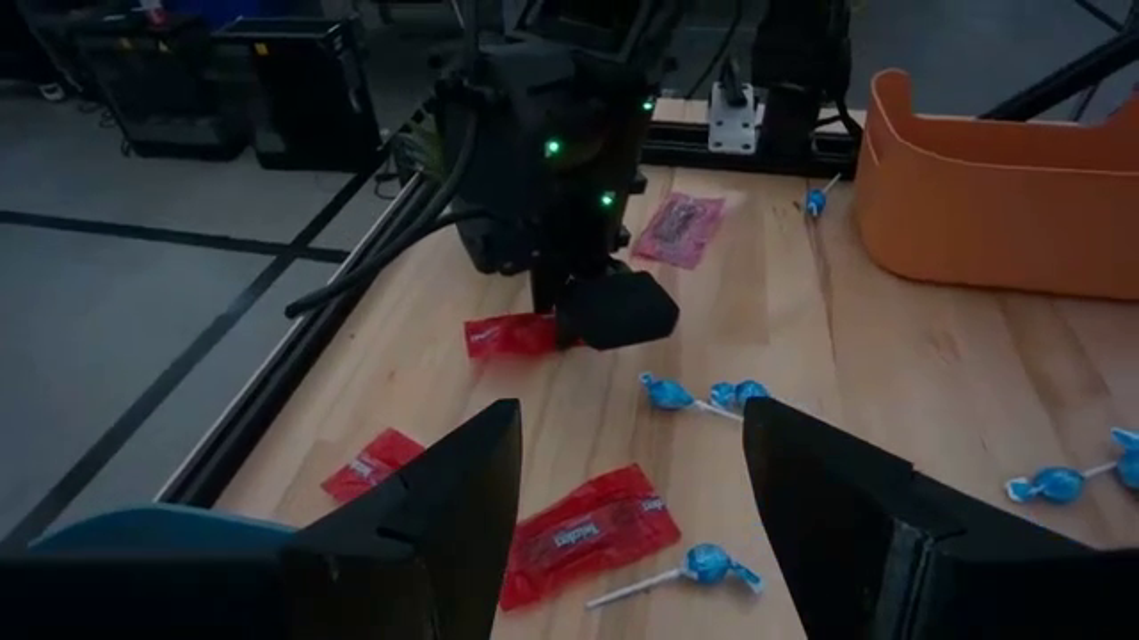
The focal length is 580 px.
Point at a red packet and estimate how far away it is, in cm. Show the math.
Location: (607, 525)
Edge pixels: (561, 500), (592, 574)
Apparent size = √((592 - 561)² + (574 - 500)²) = 80 px
Actual size ≈ 4.6 cm
Depth = focal length × actual size / apparent size = 580 × 4.6 / 80 = 33.4 cm
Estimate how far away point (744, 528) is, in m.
0.334
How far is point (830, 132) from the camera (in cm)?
63.6
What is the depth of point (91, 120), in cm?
275.3
